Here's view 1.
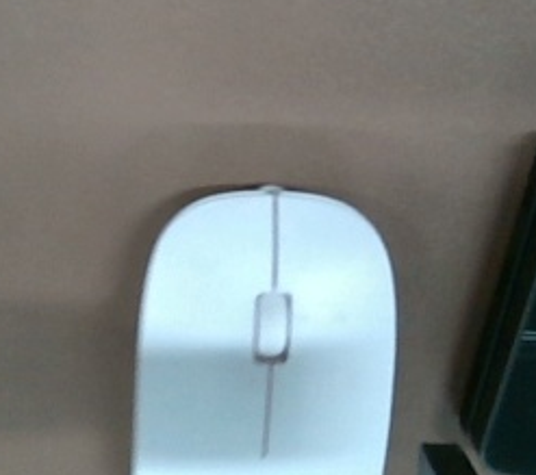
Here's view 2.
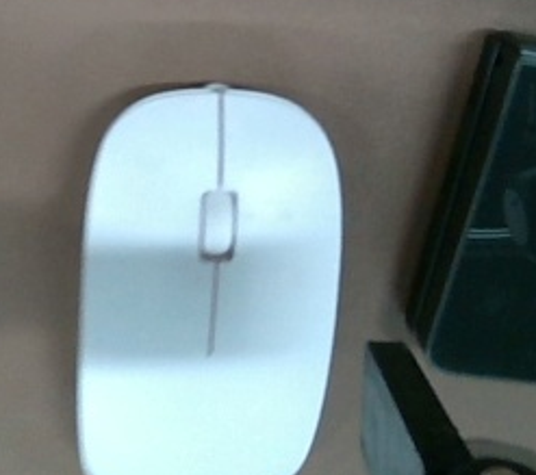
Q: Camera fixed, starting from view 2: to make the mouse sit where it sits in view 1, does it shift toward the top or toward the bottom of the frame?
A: Toward the bottom.
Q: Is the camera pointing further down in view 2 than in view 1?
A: Yes.
